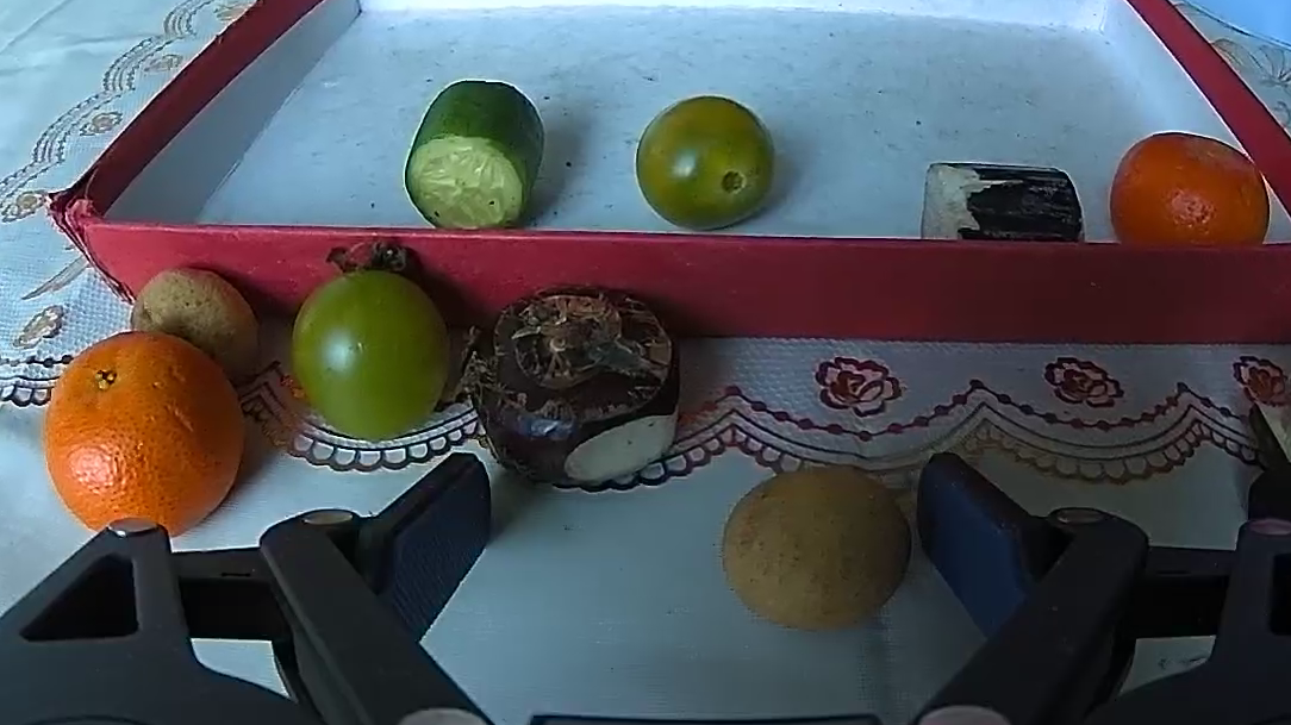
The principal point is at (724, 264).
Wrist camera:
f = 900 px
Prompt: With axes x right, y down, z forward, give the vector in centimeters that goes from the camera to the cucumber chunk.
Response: (-5.6, -2.4, 21.1)

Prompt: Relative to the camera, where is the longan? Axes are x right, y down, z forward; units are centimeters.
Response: (1.8, 4.6, 13.5)

